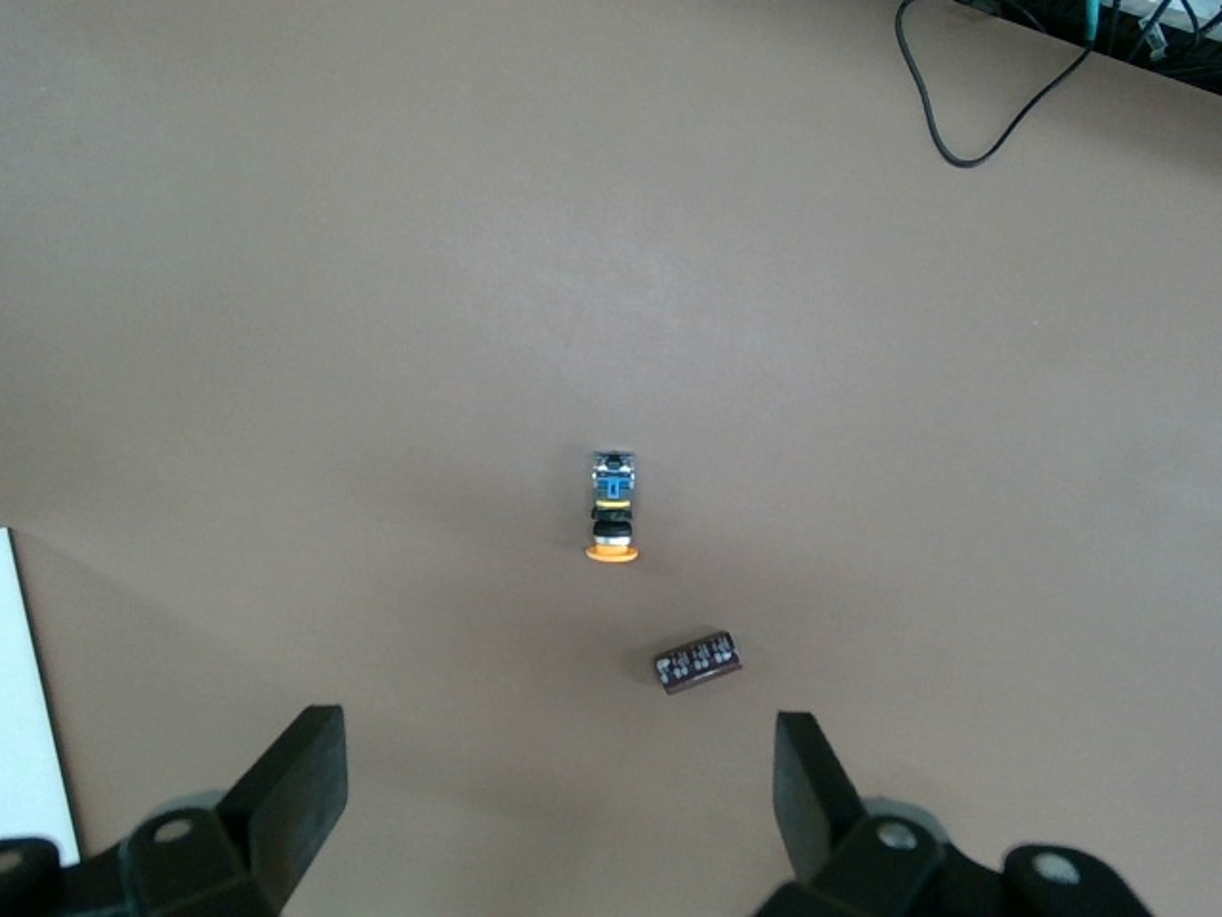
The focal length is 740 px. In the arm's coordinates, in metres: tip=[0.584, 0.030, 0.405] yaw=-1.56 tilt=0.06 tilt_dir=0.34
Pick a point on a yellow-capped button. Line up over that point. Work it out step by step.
Yellow-capped button: pixel (611, 512)
Going straight down, the gripper lands at: (605, 512)
Gap right in the image ≈ 0.005 m
Gap up in the image ≈ -0.001 m
Image right, in the arm's axes = (cos(yaw), sin(yaw)) = (cos(-1.56), sin(-1.56)) = (0.011, -1.000)
Image up, in the arm's axes = (-sin(yaw), cos(yaw)) = (1.000, 0.011)
Move = gap right × image right + gap up × image up = 0.005 × (0.011, -1.000) + (-0.001) × (1.000, 0.011) = (-0.001, -0.005) m
New position = tip + move = (0.584, 0.030) + (-0.001, -0.005) = (0.583, 0.025) m
Length of the move = √((-0.001)² + (-0.005)²) = 0.005 m
Lined up to begin with (within 0.02 m)? 0.005 < 0.02, so yes
